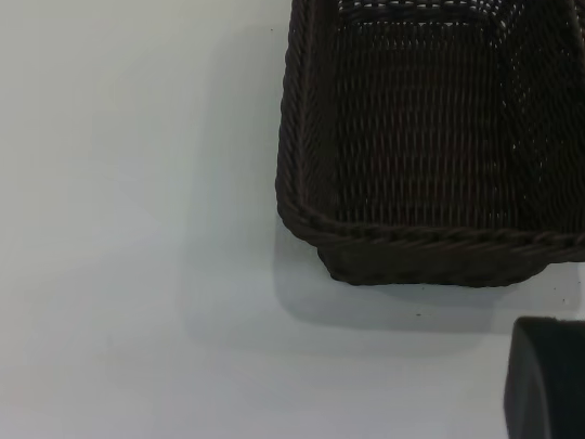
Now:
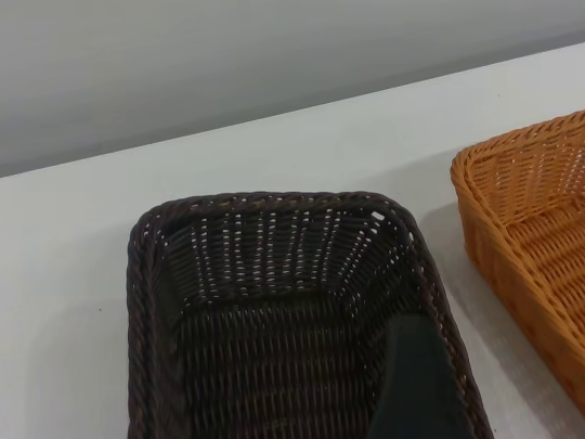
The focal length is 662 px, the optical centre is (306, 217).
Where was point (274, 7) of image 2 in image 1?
out of view
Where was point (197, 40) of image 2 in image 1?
out of view
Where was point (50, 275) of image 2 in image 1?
[233, 0]
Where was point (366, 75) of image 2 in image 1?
out of view
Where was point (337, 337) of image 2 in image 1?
[478, 61]
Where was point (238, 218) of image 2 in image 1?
out of view
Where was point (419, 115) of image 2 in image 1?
out of view
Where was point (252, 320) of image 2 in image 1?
[401, 41]
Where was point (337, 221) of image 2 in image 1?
out of view
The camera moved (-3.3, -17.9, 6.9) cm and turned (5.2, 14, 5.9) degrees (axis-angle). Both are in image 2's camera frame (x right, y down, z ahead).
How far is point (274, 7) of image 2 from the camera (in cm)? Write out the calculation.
In image 1: out of view, so can't triangulate
Estimated depth ≈ 65.9 cm
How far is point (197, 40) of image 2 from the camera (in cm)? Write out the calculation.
In image 1: out of view, so can't triangulate
Estimated depth ≈ 65.5 cm
